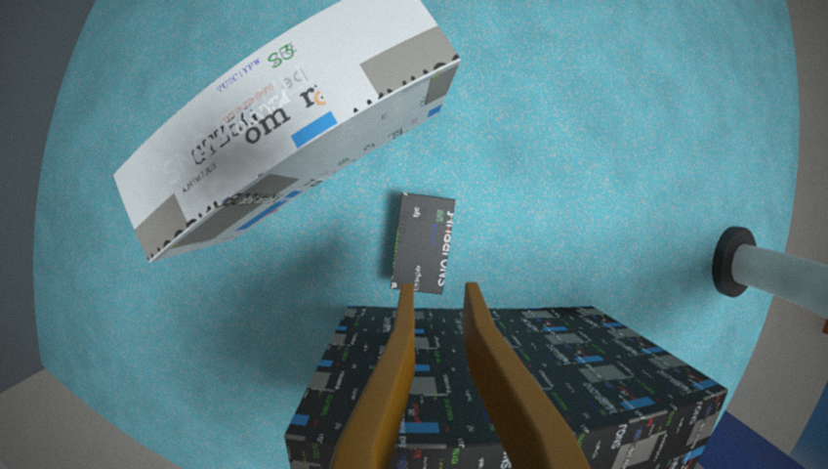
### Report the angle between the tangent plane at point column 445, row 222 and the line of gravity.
89°.

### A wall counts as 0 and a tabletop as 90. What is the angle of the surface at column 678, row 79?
90°.

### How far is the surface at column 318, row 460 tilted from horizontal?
0°.

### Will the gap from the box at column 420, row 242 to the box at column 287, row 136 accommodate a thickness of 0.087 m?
No.

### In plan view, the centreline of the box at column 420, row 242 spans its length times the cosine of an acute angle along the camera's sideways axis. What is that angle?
83°.

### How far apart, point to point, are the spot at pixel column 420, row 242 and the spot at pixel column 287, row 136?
0.132 m.

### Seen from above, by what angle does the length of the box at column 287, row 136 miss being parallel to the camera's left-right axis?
30°.

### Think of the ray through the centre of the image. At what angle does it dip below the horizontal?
84°.

